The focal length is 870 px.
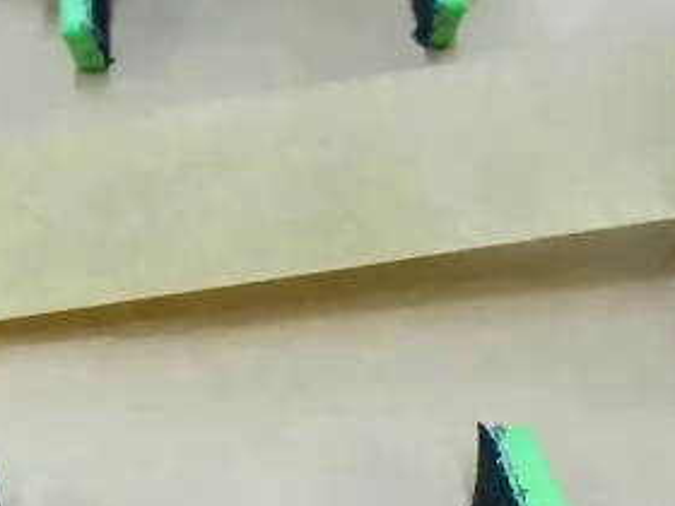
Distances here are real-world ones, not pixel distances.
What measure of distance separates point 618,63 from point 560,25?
1.16 inches

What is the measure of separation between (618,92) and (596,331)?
0.204 feet

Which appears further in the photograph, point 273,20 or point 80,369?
point 273,20

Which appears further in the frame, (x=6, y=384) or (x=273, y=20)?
(x=273, y=20)

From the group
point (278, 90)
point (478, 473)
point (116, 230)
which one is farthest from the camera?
point (278, 90)

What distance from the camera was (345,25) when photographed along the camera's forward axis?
0.229 meters

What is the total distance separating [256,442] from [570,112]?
103 mm

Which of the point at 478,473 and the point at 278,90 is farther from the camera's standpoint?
the point at 278,90

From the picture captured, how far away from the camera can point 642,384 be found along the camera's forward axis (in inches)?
6.21

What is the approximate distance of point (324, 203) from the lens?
18.2cm

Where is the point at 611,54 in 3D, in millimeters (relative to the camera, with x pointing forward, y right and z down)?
(206, 68, -48)

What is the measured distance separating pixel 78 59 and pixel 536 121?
11.2 cm

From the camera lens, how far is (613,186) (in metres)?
0.183

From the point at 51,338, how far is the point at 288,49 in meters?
0.100

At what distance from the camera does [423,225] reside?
17.8cm

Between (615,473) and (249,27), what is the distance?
14.7cm

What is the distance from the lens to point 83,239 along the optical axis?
178 mm

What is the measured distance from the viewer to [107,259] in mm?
175

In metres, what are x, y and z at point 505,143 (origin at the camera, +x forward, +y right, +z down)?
(0.190, 0.037, -0.024)

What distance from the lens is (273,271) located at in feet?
0.564

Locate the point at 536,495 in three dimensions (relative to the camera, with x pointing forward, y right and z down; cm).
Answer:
(11.7, 2.8, 3.3)

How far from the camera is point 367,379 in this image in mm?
164

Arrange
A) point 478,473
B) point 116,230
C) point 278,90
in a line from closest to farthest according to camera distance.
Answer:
point 478,473 < point 116,230 < point 278,90
